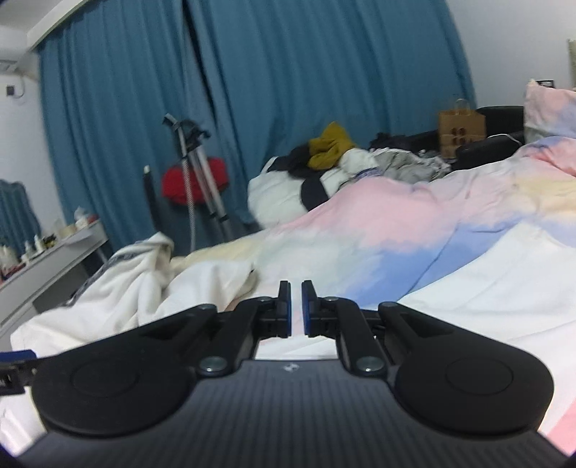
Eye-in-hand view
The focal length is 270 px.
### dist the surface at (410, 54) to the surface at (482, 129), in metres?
Approximately 0.689 metres

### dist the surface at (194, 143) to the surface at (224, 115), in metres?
Approximately 0.314 metres

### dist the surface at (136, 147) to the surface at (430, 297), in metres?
Approximately 1.798 metres

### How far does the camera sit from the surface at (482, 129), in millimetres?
Approximately 1220 millimetres

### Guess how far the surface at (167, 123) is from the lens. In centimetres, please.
Approximately 127.9 centimetres

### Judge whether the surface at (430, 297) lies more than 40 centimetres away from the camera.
No

